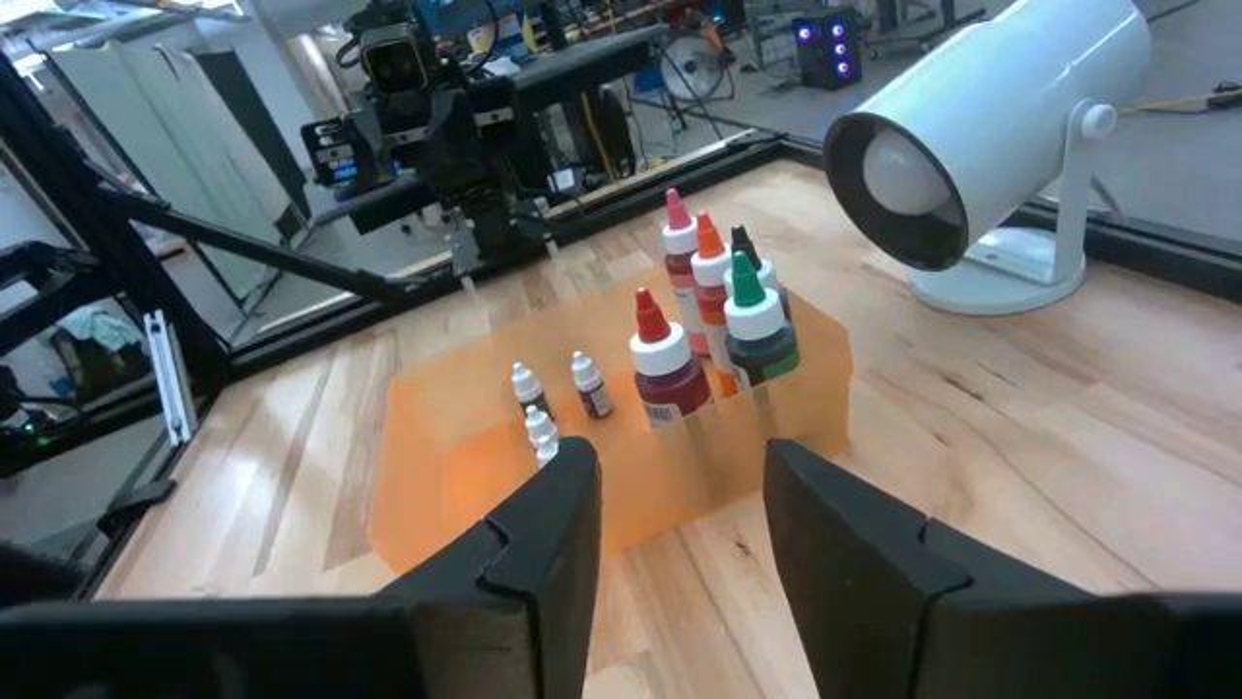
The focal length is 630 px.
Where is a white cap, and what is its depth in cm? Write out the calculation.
Pixel: (757, 321)
Edge pixels: (726, 323), (780, 308)
Size in the image = sqrt((780 - 726)^2 + (323 - 308)^2) = 56 px
Physical size ≈ 2.6 cm
Distance = focal length * physical size / size in the image = 630 * 2.6 / 56 = 29.2 cm
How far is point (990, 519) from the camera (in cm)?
27.6
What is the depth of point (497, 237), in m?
0.736
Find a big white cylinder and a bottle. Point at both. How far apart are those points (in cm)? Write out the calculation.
Big white cylinder: pixel (984, 98), depth ≈ 32.6 cm
Bottle: pixel (674, 389), depth ≈ 29.8 cm
Gap across the image ≈ 22.3 cm
Depth gap = 32.6 - 29.8 = 2.8 cm
Distance = sqrt(gap across the image^2 + depth gap^2) = sqrt(22.3^2 + 2.8^2) = 22.5 cm
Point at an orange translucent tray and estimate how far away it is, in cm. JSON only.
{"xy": [684, 466], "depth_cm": 30.5}
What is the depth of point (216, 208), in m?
4.195
